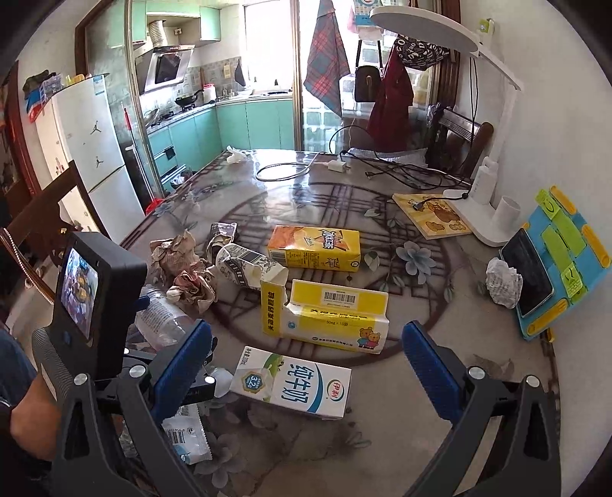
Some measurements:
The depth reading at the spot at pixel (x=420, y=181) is 57.0 centimetres.
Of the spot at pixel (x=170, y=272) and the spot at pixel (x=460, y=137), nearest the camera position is the spot at pixel (x=170, y=272).
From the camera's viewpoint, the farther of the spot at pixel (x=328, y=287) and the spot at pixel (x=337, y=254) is the spot at pixel (x=337, y=254).
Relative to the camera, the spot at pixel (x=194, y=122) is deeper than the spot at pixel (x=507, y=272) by 181.7 centimetres.
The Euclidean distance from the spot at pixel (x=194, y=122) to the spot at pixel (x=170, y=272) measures 254.7 centimetres.
